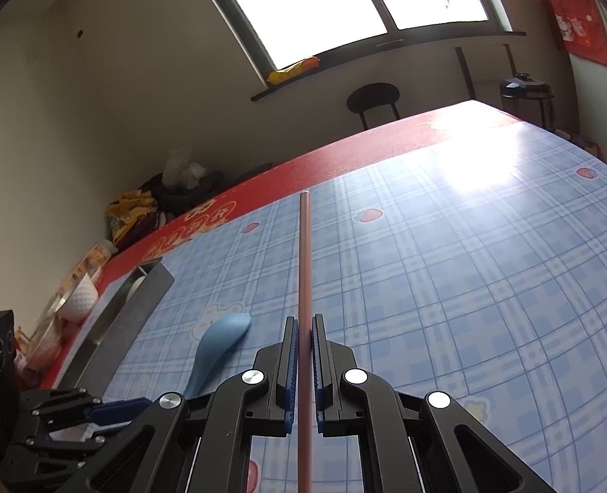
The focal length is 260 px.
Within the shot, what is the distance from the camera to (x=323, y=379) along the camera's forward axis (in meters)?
0.074

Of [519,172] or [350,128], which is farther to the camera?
[350,128]

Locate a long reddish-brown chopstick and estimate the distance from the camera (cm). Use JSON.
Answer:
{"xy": [304, 278], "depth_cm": 14.0}

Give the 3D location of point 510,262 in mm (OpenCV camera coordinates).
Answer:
(144, 8, 143)

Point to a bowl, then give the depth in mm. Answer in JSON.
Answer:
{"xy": [79, 297], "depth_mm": 457}

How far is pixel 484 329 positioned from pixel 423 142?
32.2cm

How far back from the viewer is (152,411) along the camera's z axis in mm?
55

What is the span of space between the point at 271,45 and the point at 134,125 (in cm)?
85.6

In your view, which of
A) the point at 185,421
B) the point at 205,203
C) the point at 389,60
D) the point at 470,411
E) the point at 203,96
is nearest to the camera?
the point at 185,421

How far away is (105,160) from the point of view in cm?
103.6

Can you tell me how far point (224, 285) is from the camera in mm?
284

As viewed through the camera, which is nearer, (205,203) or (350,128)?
(205,203)

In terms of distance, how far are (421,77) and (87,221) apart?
1.664 metres

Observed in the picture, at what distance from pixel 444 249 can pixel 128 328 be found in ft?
1.198

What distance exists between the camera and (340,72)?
1.008m

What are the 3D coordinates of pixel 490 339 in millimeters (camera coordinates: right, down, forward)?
(105, 50, 115)

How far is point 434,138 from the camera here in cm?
34.9

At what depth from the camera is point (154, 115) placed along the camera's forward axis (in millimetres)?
1129

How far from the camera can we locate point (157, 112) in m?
1.123
